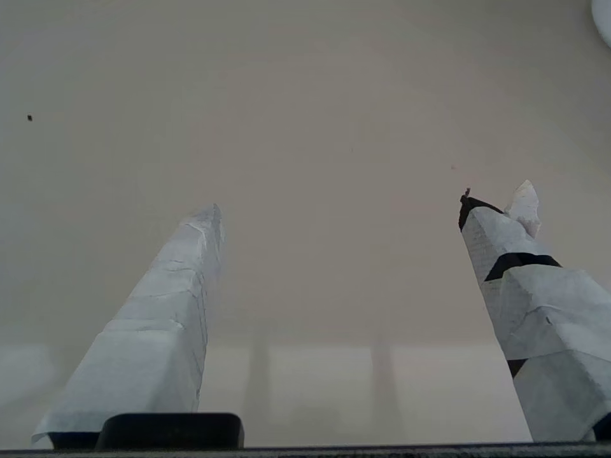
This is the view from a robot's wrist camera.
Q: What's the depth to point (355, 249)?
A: That's 22.3 centimeters.
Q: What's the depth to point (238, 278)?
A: That's 21.7 centimeters.
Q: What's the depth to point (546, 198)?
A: That's 23.6 centimeters.
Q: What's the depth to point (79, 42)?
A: That's 27.8 centimeters.
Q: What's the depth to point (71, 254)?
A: That's 22.1 centimeters.
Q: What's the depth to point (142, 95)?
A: That's 25.9 centimeters.
